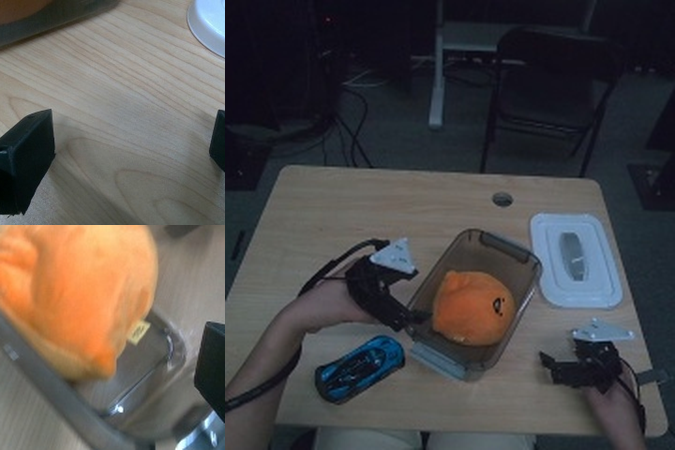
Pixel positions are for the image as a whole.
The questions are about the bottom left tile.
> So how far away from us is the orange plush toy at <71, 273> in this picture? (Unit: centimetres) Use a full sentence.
The orange plush toy at <71, 273> appears at a camera distance of 16.6 cm.
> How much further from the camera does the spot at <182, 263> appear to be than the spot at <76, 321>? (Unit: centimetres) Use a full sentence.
Measured from the camera, the spot at <182, 263> sits behind the spot at <76, 321> by 14.9 cm.
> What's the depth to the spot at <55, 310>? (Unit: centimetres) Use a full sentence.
The range from the camera to the spot at <55, 310> is 16.6 cm.
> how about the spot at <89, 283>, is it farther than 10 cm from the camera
yep
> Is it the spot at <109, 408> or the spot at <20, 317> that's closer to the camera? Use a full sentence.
Weighing the spot at <109, 408> against the spot at <20, 317> for camera distance, the nearer is the spot at <20, 317>.
